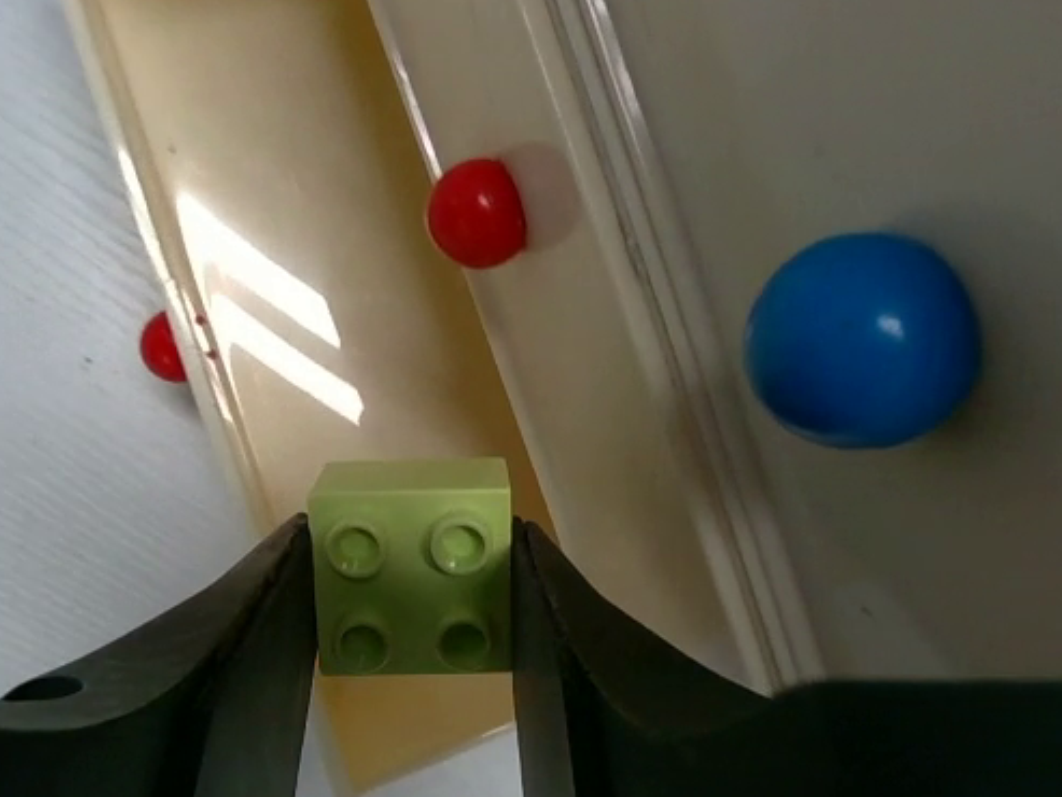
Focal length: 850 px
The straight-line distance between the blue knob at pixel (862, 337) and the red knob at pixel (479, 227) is 8.7 cm.
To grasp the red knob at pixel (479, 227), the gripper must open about 1.7 cm.
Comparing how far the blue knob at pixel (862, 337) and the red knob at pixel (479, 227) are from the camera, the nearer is the blue knob.
